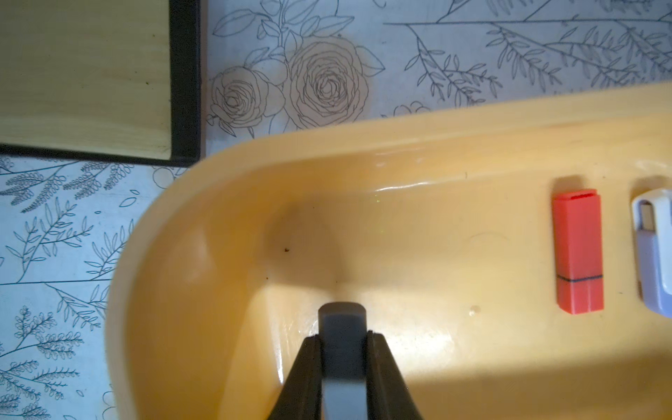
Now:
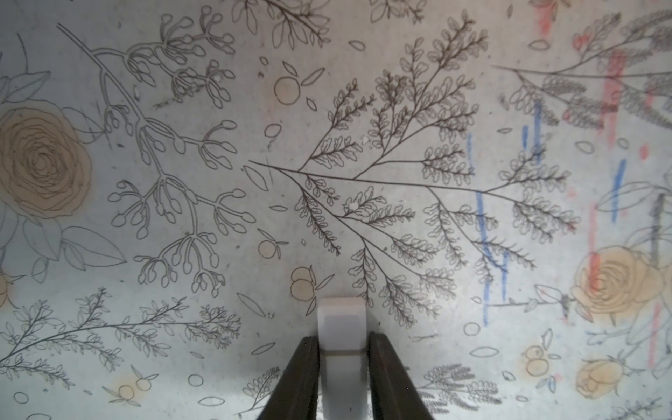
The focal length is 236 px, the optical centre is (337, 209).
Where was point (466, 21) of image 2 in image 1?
out of view
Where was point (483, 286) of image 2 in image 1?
out of view
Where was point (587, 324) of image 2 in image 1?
out of view
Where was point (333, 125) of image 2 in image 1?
out of view
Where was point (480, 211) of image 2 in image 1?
out of view
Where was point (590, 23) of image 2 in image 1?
out of view
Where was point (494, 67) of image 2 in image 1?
out of view
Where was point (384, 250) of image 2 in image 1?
out of view
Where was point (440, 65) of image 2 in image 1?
out of view
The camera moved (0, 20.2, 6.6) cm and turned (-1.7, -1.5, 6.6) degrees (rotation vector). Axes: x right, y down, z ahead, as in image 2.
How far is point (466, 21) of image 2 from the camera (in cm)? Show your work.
Match in image 1: out of view, so can't triangulate
Estimated depth: about 7.6 cm
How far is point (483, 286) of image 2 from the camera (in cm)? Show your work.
Match in image 1: out of view, so can't triangulate
Estimated depth: about 9.0 cm
